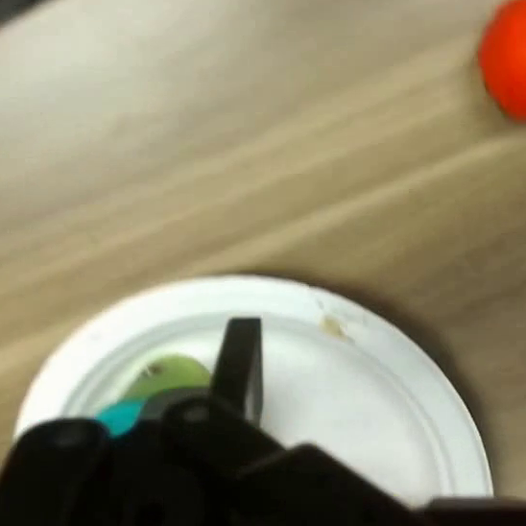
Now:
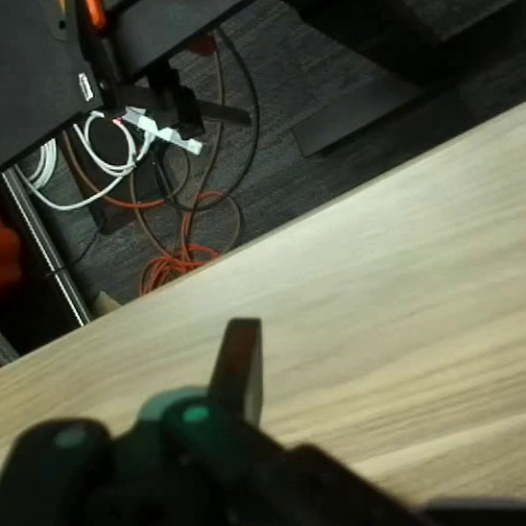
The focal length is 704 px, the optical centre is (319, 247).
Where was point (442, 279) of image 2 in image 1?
[347, 16]
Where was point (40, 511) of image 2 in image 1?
on the gripper
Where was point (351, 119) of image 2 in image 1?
out of view
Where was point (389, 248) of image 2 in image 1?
out of view
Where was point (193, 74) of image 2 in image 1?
out of view
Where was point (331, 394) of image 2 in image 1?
[214, 167]
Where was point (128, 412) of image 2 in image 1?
out of view
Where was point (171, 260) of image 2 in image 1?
out of view
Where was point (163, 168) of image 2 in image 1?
out of view
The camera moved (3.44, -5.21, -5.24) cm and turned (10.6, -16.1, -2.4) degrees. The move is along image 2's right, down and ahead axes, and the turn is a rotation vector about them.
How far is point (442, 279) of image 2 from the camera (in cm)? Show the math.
Match in image 1: (347, 16)
Lens distortion: small
Without the rotation = (347, 16) rotated by (-10.6, 16.1, 2.4) degrees = (555, 152)
Disparity in y = 152 - 279 = -127 px
Pixels from centre = 152 - 247 = -95 px
Depth = (focal length · move down - pixels from centre · move ahead) / disparity = (704 · (-5.21) - (-95) · (-5.24)) / (-127) = (-3667.84 - 497.8) / (-127) = -4165.64 / (-127) = 32.8 cm
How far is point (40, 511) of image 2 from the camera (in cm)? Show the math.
Match in image 1: it moves with the camera, so can't triangulate
Depth ≈ 9.2 cm
